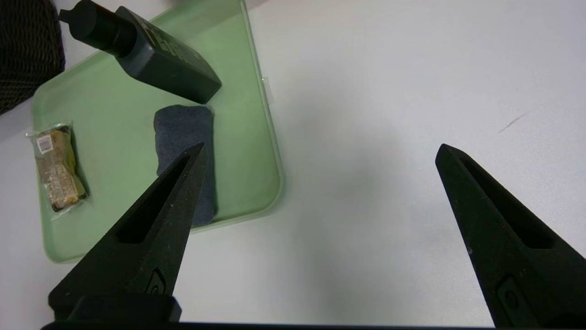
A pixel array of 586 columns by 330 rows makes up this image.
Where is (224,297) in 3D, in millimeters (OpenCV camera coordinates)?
(-76, 140, 317)

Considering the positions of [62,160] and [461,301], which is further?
[62,160]

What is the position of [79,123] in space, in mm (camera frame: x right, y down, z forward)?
(-311, -63, 423)

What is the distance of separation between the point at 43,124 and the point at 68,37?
140 mm

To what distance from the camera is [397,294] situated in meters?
0.25

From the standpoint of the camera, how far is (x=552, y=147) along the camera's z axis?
22.3 cm

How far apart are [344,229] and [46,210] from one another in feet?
1.45

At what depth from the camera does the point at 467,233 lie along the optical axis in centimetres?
9.5

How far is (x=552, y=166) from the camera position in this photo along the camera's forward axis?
0.22 metres

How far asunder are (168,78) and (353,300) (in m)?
0.27

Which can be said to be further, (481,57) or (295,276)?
(295,276)

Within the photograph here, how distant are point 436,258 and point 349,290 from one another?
0.265 feet

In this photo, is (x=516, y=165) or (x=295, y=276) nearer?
(x=516, y=165)

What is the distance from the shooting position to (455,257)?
0.24 m

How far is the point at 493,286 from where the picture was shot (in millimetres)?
81

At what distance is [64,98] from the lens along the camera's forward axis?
0.44 metres

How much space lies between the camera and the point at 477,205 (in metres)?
0.09

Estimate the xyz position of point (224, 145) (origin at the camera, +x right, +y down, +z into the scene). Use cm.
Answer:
(-7.9, -2.4, 33.0)

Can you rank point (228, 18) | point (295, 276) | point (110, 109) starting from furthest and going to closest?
1. point (110, 109)
2. point (228, 18)
3. point (295, 276)

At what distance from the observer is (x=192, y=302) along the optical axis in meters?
0.33

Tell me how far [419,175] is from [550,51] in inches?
5.34

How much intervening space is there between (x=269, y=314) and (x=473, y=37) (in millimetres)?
315

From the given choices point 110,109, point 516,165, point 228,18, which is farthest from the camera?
point 110,109
